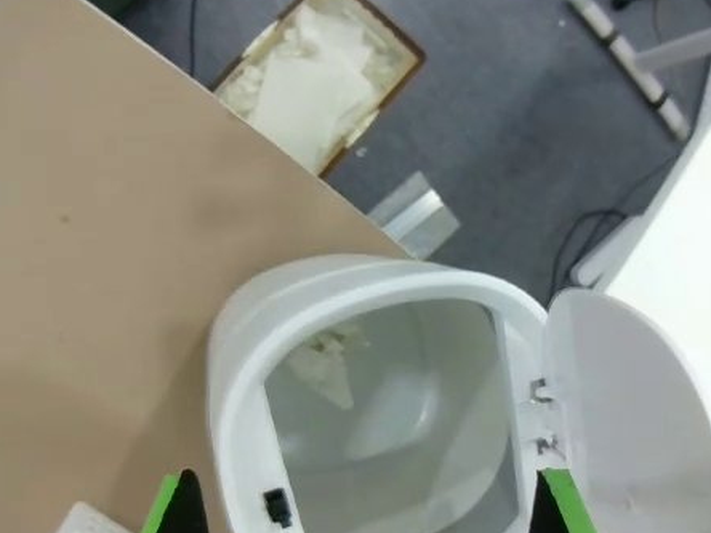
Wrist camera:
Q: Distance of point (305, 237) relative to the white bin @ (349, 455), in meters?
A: 0.127 m
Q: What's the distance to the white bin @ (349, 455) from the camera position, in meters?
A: 0.324 m
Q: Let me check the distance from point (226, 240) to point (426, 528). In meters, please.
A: 0.173 m
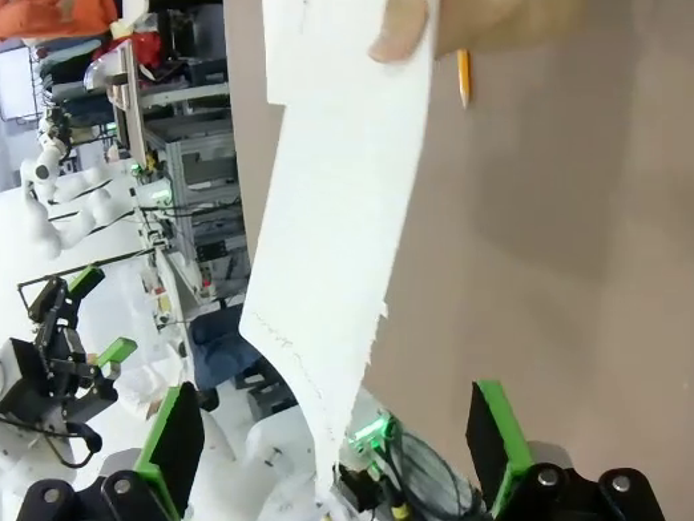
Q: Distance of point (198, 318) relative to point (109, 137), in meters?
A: 2.475 m
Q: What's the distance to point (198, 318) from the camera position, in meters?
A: 2.602 m
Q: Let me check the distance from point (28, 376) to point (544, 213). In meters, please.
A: 0.459 m
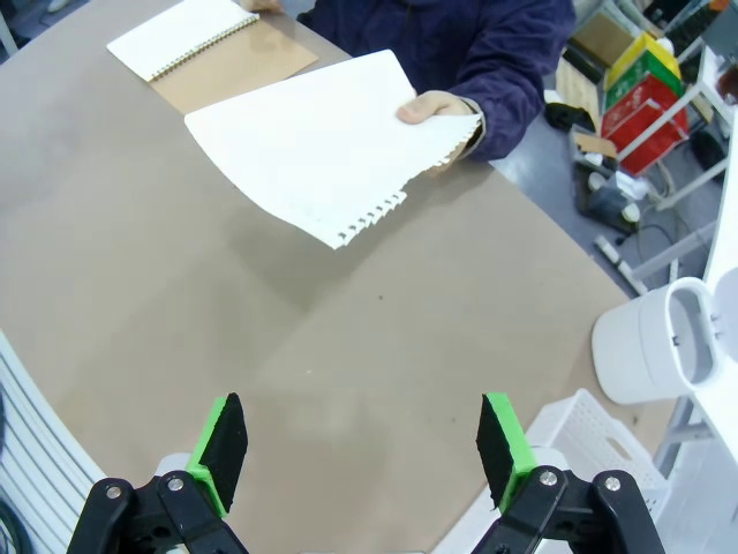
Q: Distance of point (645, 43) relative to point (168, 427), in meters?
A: 2.614 m
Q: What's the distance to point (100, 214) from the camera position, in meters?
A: 0.413 m
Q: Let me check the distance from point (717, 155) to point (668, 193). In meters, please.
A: 0.797 m
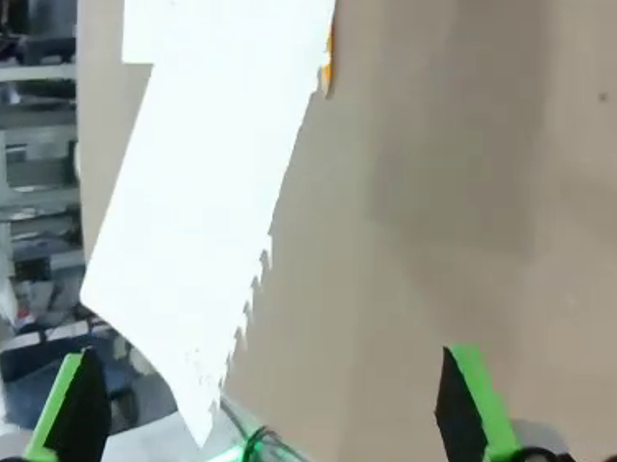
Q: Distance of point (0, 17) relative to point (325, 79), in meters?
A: 3.311 m
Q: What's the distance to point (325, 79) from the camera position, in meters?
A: 0.429 m
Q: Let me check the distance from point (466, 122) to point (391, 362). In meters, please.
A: 0.184 m
